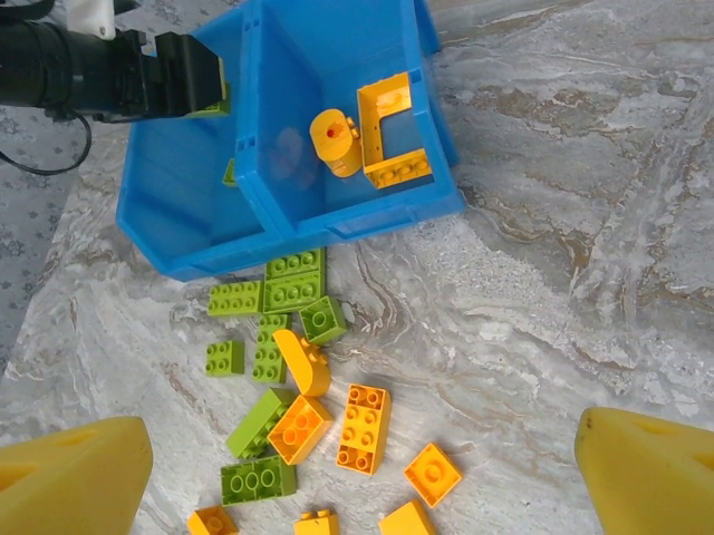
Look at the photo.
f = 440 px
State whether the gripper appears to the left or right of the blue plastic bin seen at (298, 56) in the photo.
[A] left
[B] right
B

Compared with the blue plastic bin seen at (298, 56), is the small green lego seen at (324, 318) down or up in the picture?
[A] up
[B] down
B

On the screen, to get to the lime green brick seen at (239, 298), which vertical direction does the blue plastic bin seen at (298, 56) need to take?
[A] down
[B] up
A

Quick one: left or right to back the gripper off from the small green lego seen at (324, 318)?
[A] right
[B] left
A

